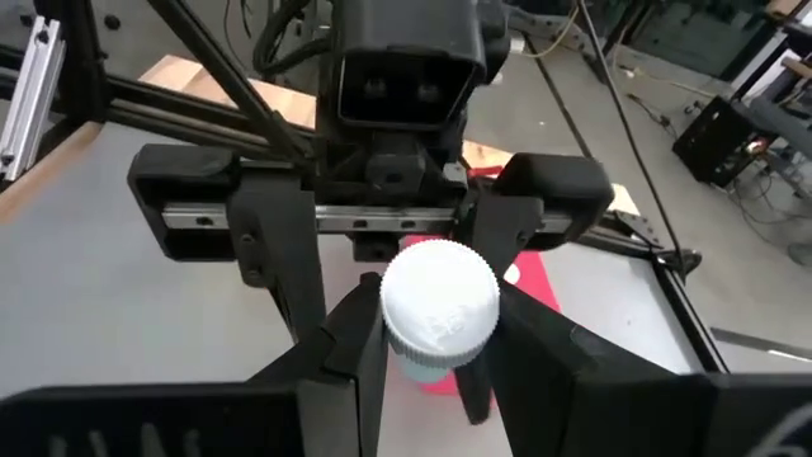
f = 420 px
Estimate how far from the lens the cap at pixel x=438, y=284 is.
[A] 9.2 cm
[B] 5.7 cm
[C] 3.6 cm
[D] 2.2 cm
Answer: [A] 9.2 cm
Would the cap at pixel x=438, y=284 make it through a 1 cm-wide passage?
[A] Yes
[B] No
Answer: [B] No
